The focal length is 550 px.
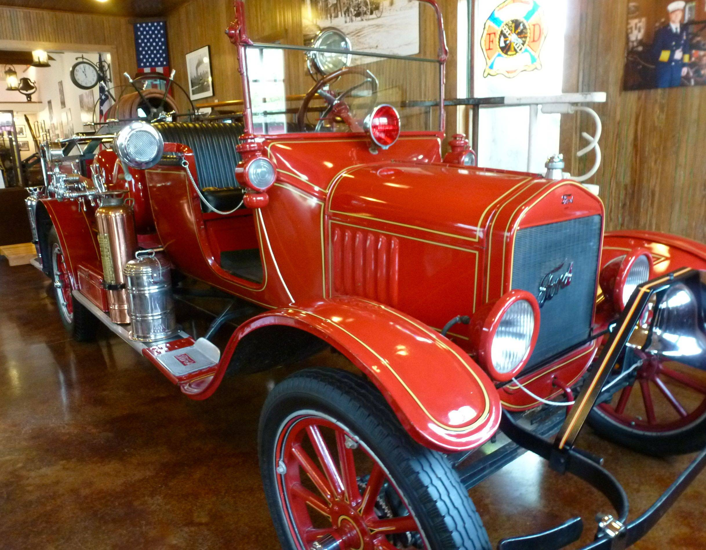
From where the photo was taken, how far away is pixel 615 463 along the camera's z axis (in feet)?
7.41

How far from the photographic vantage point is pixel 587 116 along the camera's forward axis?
3725mm

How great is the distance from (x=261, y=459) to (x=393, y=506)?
1.56 ft

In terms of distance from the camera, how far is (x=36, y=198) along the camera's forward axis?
12.7 ft

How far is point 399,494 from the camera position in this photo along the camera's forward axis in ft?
4.16

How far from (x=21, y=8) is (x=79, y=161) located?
5.28 m

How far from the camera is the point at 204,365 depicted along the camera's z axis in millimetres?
2301

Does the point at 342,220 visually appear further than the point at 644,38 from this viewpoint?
No

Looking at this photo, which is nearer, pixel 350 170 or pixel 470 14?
pixel 350 170

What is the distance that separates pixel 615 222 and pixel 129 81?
3.70 m

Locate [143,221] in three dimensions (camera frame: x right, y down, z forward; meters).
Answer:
(-1.28, -0.33, 3.33)

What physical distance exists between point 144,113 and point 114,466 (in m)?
3.82

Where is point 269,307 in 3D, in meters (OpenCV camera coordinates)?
(-0.36, 0.14, 2.38)

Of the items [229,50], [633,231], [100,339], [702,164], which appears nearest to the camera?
[633,231]

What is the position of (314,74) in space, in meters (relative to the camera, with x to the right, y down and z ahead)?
(-0.16, -0.85, 2.31)

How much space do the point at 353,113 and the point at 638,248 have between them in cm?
125

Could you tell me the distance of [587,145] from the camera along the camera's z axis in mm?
3742

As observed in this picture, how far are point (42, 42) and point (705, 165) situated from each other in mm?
8934

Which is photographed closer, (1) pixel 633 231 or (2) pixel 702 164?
(1) pixel 633 231

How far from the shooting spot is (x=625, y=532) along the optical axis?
1.21 meters

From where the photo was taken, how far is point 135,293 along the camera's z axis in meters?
2.58

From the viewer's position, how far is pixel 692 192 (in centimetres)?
330

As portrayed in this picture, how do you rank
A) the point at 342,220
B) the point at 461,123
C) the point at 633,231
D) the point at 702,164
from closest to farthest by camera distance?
the point at 342,220
the point at 633,231
the point at 702,164
the point at 461,123
